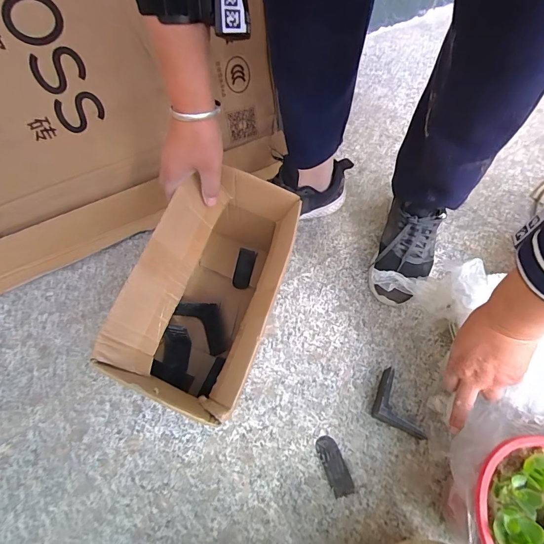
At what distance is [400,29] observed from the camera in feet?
3.433

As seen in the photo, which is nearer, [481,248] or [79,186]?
[79,186]

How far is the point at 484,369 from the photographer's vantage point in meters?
0.404

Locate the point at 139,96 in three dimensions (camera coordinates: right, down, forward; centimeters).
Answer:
(-22.6, -29.9, 59.1)

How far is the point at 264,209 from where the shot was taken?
0.493 metres

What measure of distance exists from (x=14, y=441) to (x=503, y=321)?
0.648 metres

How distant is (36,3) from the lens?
445 millimetres

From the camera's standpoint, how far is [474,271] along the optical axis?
46.8 cm

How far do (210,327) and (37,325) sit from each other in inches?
11.27

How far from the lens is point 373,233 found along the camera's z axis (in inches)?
27.17

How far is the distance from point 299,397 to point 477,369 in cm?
24.9

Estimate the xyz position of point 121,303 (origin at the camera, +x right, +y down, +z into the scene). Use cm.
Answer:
(-16.5, 3.5, 38.2)

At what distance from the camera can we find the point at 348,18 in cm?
43.5

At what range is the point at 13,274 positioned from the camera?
23.65 inches

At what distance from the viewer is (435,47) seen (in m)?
1.009

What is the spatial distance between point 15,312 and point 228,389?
1.445 feet

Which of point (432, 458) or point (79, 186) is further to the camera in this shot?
point (79, 186)

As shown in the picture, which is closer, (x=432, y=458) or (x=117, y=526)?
(x=117, y=526)

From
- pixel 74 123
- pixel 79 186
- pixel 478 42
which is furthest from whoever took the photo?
pixel 79 186

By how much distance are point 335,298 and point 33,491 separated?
0.520 metres

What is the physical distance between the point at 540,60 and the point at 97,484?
2.330 feet

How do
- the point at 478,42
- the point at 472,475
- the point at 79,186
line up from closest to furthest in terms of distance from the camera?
the point at 478,42
the point at 472,475
the point at 79,186

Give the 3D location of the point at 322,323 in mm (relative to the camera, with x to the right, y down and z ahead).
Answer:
(87, 87, 594)
